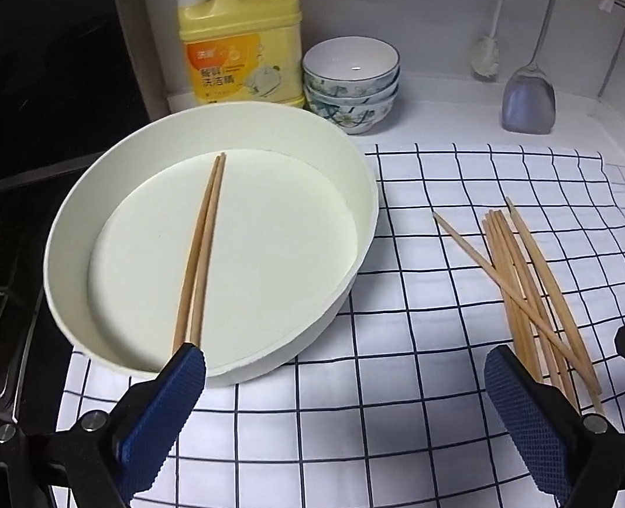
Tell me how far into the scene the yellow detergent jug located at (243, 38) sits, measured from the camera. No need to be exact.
about 34 centimetres
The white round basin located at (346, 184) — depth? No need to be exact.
about 33 centimetres
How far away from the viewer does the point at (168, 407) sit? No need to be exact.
about 9 centimetres
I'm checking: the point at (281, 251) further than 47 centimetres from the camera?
no
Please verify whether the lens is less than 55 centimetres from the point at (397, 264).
yes
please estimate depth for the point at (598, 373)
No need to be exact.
about 24 centimetres
